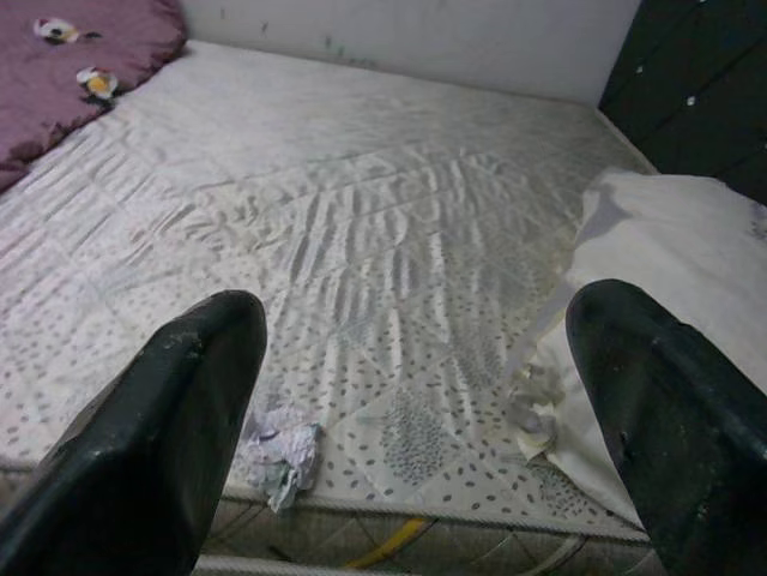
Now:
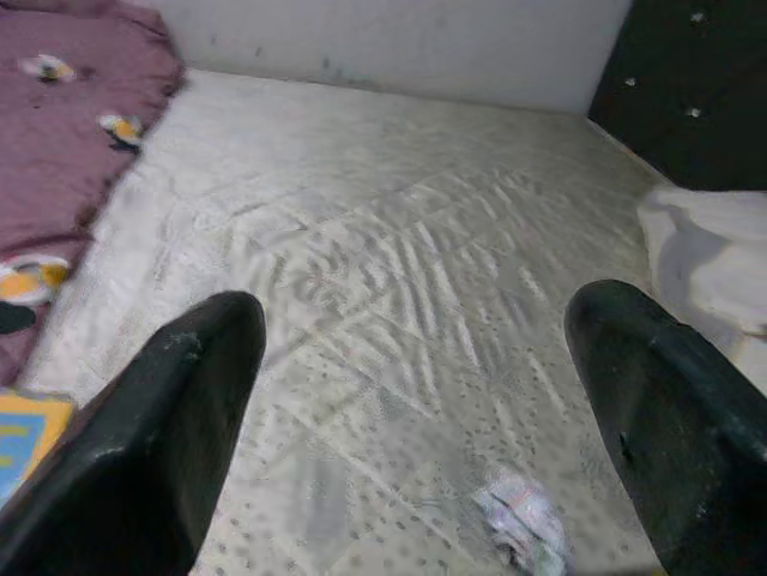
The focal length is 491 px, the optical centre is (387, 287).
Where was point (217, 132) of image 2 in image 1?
[193, 95]
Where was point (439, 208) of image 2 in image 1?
[377, 176]
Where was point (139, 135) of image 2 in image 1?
[116, 91]
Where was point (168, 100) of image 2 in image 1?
[163, 65]
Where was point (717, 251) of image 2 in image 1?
[610, 225]
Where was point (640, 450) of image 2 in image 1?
on the gripper
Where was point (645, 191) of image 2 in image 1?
hidden
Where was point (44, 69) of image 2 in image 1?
[53, 31]
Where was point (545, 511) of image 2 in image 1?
[307, 438]
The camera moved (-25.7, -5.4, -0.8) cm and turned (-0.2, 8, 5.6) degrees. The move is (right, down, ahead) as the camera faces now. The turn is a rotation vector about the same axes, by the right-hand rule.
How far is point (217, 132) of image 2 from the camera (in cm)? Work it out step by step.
Match in image 1: (193, 95)
Lens distortion: small
Without the rotation = (193, 95) rotated by (0.2, -8, -5.6) degrees = (88, 104)
Disparity in x = 88 - 217 = -129 px
Pixels from centre = 88 - 387 = -299 px
Depth = (focal length · move right - pixels from centre · move ahead) / disparity = (491 · (-25.7) - (-299) · (-0.8)) / (-129) = (-12618.7 - 239.2) / (-129) = -12857.9 / (-129) = 99.7 cm
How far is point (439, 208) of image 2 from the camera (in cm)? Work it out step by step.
Match in image 1: (377, 176)
Lens distortion: small
Without the rotation = (377, 176) rotated by (0.2, -8, -5.6) degrees = (297, 178)
Disparity in x = 297 - 439 = -142 px
Pixels from centre = 297 - 387 = -90 px
Depth = (focal length · move right - pixels from centre · move ahead) / disparity = (491 · (-25.7) - (-90) · (-0.8)) / (-142) = (-12618.7 - 72) / (-142) = -12690.7 / (-142) = 89.4 cm
